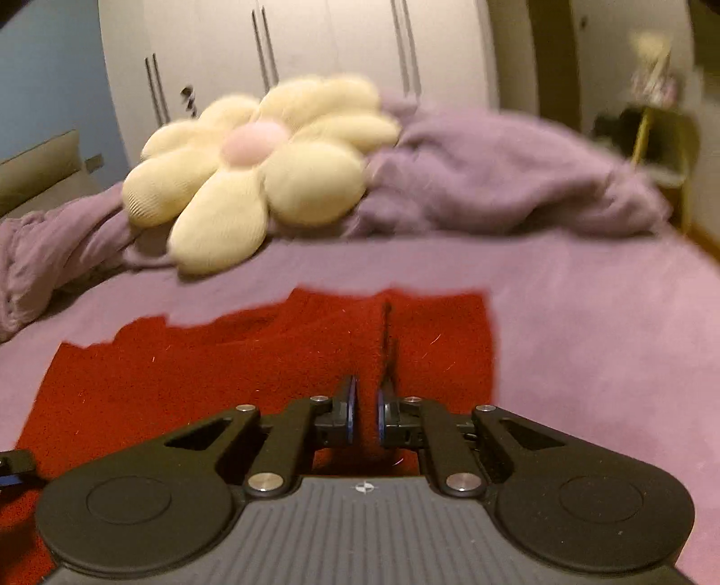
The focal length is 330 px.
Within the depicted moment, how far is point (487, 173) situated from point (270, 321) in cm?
30.7

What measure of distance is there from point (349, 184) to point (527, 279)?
269 mm

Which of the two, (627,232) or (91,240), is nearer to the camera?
(627,232)

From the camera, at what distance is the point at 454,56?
1.482 m

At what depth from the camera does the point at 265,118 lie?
0.599m

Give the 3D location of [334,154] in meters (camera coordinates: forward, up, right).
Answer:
(0.449, 0.215, -0.043)

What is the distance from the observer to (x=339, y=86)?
58.3 cm

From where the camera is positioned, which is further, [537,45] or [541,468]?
[537,45]

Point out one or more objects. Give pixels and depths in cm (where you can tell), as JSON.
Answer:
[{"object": "red garment", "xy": [252, 356]}, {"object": "bed", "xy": [608, 338], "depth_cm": 22.1}]

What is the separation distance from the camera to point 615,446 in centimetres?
15.0

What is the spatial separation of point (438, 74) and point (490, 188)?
1696 millimetres

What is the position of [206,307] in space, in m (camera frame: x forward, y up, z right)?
(0.387, -0.004, -0.197)

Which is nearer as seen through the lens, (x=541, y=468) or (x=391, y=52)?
(x=541, y=468)

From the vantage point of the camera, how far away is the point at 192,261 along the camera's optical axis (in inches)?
17.63

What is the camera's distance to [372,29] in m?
1.423

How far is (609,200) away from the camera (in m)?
0.314

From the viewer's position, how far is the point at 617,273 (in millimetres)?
280

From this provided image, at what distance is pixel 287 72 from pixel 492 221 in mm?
1853
